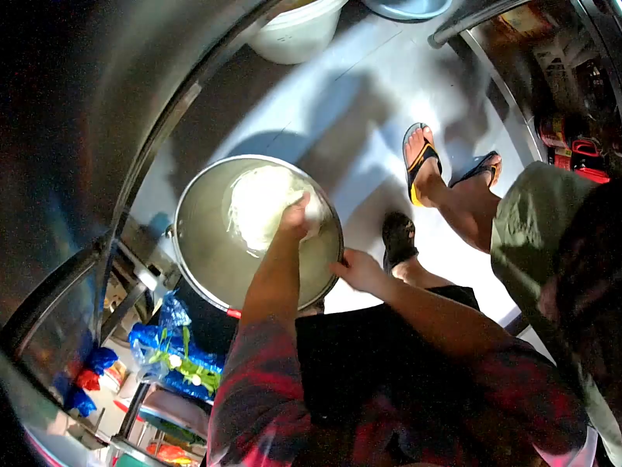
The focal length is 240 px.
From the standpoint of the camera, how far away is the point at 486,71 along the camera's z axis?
1.707 ft

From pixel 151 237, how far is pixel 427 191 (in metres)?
1.00

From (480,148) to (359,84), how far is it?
1.550 feet

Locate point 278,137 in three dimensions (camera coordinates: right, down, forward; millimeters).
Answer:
(-100, -280, 664)

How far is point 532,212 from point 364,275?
11.30 inches

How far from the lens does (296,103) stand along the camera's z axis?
621mm

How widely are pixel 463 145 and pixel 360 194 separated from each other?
0.41 metres

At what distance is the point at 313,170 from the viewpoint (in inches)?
27.69

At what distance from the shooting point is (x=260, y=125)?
0.66 metres

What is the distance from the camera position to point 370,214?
28.65 inches

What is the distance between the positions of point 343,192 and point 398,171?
185 mm

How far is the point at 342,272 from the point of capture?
1.437 feet

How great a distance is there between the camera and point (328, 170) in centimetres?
70.2

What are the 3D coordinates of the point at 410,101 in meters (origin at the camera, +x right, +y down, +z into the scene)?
(0.289, -0.405, 0.598)

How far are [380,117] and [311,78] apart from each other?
23.6 centimetres

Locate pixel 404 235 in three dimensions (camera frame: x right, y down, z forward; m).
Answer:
(0.293, 0.007, 0.715)

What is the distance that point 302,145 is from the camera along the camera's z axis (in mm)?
667

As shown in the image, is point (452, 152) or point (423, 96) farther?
point (452, 152)

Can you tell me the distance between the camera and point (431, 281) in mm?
585
